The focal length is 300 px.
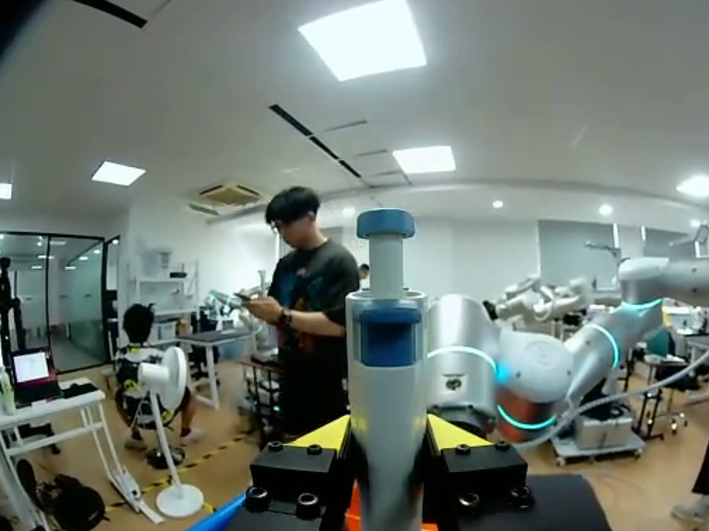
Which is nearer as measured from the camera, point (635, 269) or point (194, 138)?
point (635, 269)

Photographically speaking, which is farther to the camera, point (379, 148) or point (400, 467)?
point (379, 148)

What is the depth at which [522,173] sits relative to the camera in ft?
10.071

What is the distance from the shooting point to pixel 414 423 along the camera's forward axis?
8.7 cm

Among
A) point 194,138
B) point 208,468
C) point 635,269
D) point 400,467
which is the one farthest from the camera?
point 194,138

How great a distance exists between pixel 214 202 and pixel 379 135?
2.814 m

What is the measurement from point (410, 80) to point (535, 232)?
3.981 m

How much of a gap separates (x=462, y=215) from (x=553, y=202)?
1.648 m

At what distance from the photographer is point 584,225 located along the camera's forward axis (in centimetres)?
414.8

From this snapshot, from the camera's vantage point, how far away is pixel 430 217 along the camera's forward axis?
17.188 feet

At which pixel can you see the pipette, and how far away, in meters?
(388, 377), 0.087 meters

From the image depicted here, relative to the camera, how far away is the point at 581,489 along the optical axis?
38.4cm

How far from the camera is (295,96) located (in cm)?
194.1

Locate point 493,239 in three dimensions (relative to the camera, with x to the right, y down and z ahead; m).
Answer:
(2.388, -0.505, 4.781)

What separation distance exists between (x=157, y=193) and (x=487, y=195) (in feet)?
14.989

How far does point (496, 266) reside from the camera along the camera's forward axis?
15.457ft

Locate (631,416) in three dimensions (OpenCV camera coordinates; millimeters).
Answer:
(1970, 1010, 1219)

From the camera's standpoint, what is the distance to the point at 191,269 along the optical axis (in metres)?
4.568
